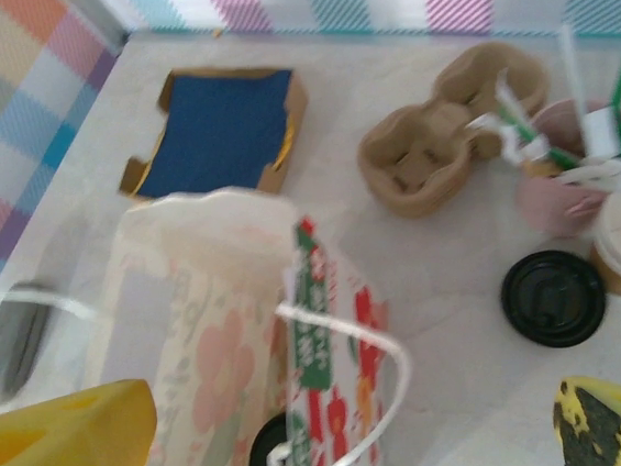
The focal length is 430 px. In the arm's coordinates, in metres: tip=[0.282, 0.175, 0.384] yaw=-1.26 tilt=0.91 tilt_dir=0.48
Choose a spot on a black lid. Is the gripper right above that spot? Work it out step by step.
Black lid: at (553, 291)
Going straight down, the gripper lands at: (438, 428)
Gap right in the image ≈ 0.123 m
Gap up in the image ≈ 0.118 m
Image right, in the arm's axes = (cos(yaw), sin(yaw)) = (cos(-1.26), sin(-1.26)) = (0.306, -0.952)
Image up, in the arm's axes = (-sin(yaw), cos(yaw)) = (0.952, 0.306)
Move = gap right × image right + gap up × image up = 0.123 × (0.306, -0.952) + 0.118 × (0.952, 0.306) = (0.150, -0.081) m
Goal = tip + move = (0.282, 0.175) + (0.150, -0.081) = (0.432, 0.094) m
Length of the move = √(0.150² + (-0.081)²) = 0.170 m
Lined up (within 0.02 m)? 0.170 ≥ 0.02, so no
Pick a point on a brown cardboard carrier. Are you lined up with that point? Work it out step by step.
Brown cardboard carrier: at (416, 154)
Going straight down, the gripper lands at: (438, 428)
Gap right in the image ≈ 0.005 m, after correcting for the viewing angle (in raw pixels, the point is left of the landing spot)
Gap up in the image ≈ 0.287 m
Image right, in the arm's axes = (cos(yaw), sin(yaw)) = (cos(-1.26), sin(-1.26)) = (0.306, -0.952)
Image up, in the arm's axes = (-sin(yaw), cos(yaw)) = (0.952, 0.306)
Move = gap right × image right + gap up × image up = 0.005 × (0.306, -0.952) + 0.287 × (0.952, 0.306) = (0.275, 0.083) m
Goal = tip + move = (0.282, 0.175) + (0.275, 0.083) = (0.557, 0.258) m
Length of the move = √(0.275² + 0.083²) = 0.287 m
Lined up (within 0.02 m)? 0.287 ≥ 0.02, so no
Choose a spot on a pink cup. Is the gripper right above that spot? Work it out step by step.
Pink cup: at (561, 209)
Going straight down, the gripper lands at: (438, 428)
Gap right in the image ≈ 0.135 m
Gap up in the image ≈ 0.184 m
Image right, in the arm's axes = (cos(yaw), sin(yaw)) = (cos(-1.26), sin(-1.26)) = (0.306, -0.952)
Image up, in the arm's axes = (-sin(yaw), cos(yaw)) = (0.952, 0.306)
Move = gap right × image right + gap up × image up = 0.135 × (0.306, -0.952) + 0.184 × (0.952, 0.306) = (0.216, -0.072) m
Goal = tip + move = (0.282, 0.175) + (0.216, -0.072) = (0.498, 0.103) m
Length of the move = √(0.216² + (-0.072)²) = 0.228 m
Lined up (within 0.02 m)? 0.228 ≥ 0.02, so no
